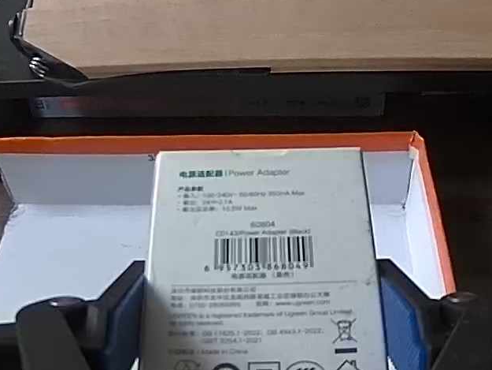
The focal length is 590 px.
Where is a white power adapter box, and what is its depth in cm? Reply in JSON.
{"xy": [263, 273], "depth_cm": 12.7}
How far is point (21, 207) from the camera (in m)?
0.318
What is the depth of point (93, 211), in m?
0.313
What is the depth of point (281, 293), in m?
0.124
